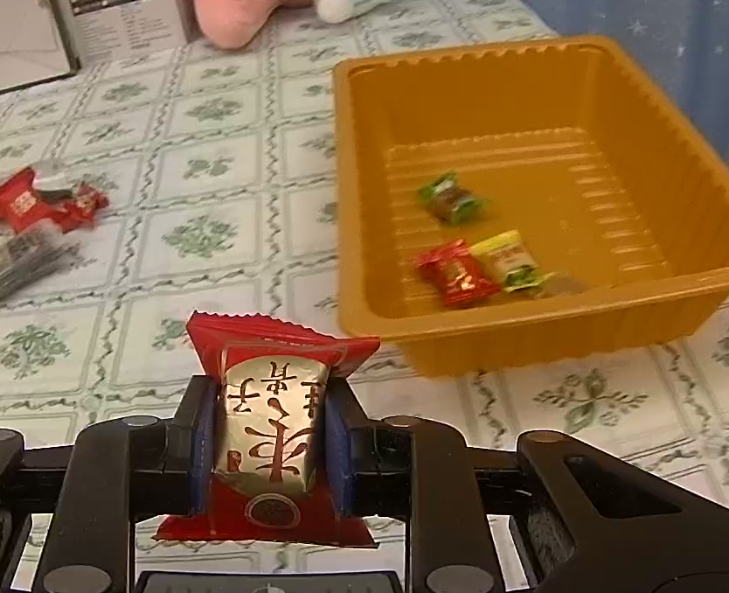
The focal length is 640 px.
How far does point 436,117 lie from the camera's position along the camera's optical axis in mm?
462

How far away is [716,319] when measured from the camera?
1.052ft

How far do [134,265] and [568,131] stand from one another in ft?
1.068

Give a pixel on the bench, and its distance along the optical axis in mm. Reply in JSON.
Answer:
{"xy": [183, 122], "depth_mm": 531}

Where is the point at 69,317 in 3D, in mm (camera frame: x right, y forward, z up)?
(-181, 376, -15)

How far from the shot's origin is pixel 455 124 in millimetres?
464

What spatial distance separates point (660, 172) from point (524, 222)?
0.302ft

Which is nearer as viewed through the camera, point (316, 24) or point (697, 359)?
point (697, 359)

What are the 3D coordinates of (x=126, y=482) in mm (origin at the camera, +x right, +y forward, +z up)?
(-29, 77, -24)

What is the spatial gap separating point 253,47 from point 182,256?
1.095 ft

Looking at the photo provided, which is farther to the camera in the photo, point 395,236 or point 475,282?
point 395,236

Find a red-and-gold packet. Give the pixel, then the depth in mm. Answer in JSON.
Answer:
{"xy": [270, 420], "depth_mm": 124}

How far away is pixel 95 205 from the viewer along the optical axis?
17.77 inches

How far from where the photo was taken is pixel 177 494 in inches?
3.55

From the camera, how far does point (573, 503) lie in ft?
0.245

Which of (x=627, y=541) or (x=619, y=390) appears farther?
(x=619, y=390)

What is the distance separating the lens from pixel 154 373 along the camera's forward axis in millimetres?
338

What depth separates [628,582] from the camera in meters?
0.060

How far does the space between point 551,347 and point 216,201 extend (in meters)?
0.259

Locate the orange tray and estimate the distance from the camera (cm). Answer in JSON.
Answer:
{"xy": [357, 192], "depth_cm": 33.2}
